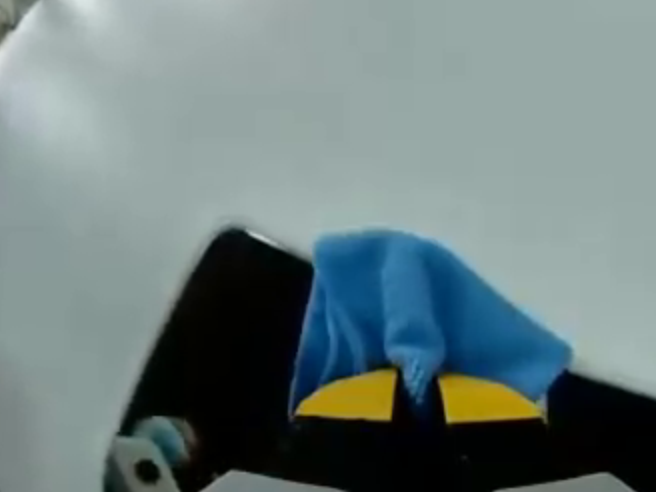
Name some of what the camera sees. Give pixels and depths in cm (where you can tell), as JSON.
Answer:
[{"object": "mirror", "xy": [227, 337]}, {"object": "blue cloth", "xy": [417, 297], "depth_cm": 12.1}]

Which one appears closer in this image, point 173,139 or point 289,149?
point 289,149

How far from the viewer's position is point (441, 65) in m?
0.17

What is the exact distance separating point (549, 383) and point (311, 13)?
0.716ft

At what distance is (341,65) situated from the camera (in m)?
0.19

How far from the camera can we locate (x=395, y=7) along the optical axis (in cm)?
19.6

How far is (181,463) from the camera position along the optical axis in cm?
15.5

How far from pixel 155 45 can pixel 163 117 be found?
0.08 m

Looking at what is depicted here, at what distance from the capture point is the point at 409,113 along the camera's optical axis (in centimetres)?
17.2

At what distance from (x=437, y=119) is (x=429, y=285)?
79 mm

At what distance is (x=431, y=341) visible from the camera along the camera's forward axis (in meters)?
0.11

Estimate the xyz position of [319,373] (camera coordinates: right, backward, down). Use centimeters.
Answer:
(-0.4, -13.5, 4.2)

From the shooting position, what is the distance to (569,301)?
128 mm

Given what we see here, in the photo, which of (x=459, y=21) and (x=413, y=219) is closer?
(x=413, y=219)

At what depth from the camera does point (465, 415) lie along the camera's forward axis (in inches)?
3.39

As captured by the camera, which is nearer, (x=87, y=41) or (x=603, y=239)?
(x=603, y=239)

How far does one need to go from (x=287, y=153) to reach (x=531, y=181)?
10.6 cm

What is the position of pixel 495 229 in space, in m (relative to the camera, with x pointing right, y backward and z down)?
(0.060, -0.145, -0.005)
